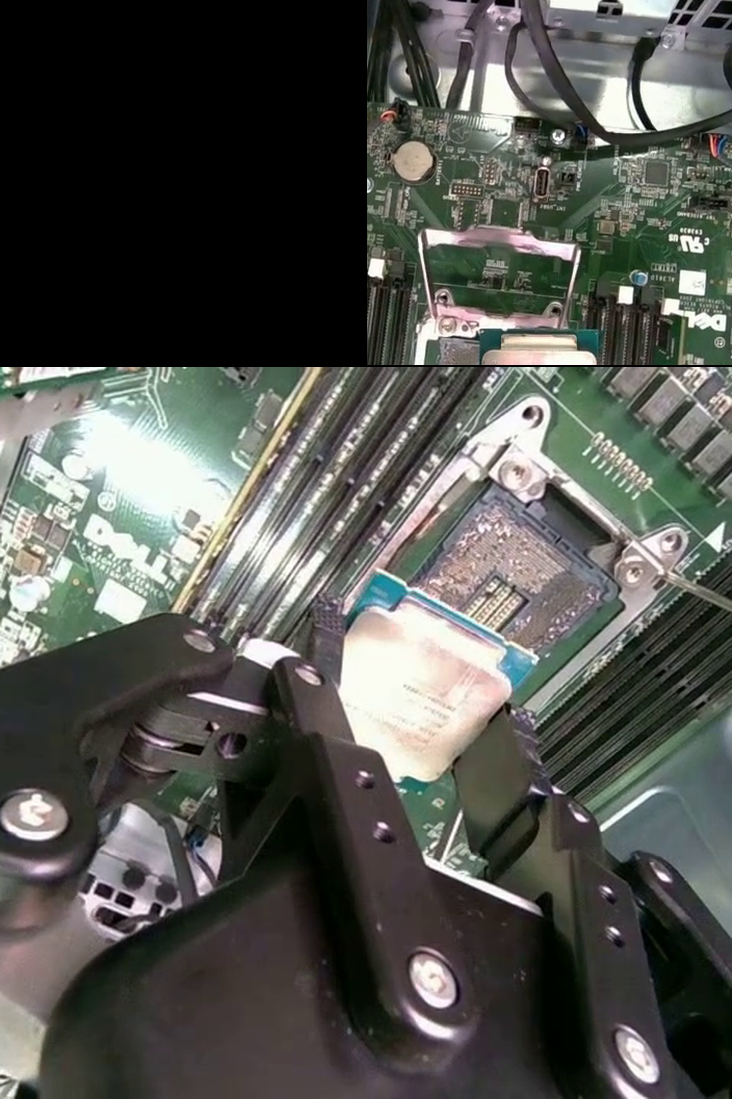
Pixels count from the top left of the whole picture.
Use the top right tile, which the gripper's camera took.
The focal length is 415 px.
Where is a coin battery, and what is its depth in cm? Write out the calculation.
Position in the image: (412, 158)
Edges: (398, 146), (430, 178)
Apparent size = sqrt((430 - 398)^2 + (178 - 146)^2) = 45 px
True size: about 2.3 cm
Depth = focal length * true size / apparent size = 415 * 2.3 / 45 = 21.2 cm
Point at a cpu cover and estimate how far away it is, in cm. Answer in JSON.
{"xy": [498, 241], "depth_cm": 20.7}
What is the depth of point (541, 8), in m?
0.142
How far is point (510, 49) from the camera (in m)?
0.226
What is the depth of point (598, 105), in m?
0.226
